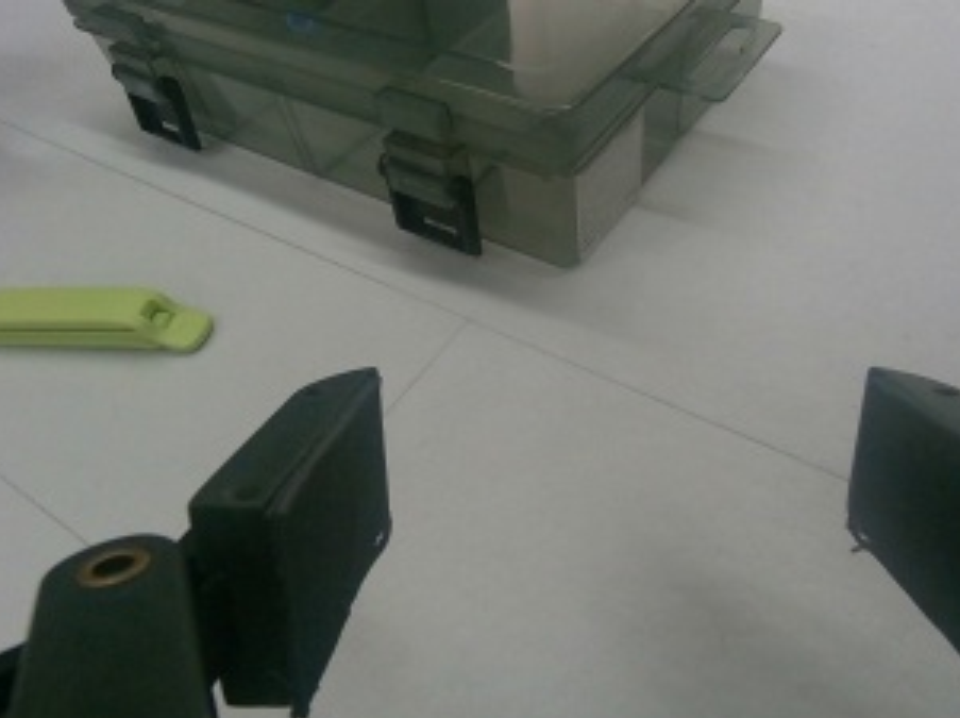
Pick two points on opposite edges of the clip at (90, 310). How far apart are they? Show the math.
Actual size: about 1.5 cm
Edge pixels: (90, 288), (90, 346)
Size in pixels = 346 - 288 = 58 px
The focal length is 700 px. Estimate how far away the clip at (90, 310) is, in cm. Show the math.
Distance from the camera = focal length * actual size / size in pixels = 700 * 1.5 / 58 = 18.1 cm
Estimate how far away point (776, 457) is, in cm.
15.0
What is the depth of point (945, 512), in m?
0.077
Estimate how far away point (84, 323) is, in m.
0.176
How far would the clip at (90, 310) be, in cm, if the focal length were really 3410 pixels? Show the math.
Distance from the camera = focal length * actual size / size in pixels = 3410 * 1.5 / 58 = 88.2 cm
